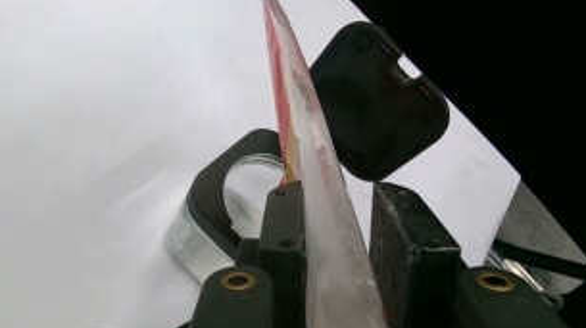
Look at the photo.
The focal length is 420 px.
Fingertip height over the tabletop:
186 mm
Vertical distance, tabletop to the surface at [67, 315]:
0 mm
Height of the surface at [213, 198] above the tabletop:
81 mm
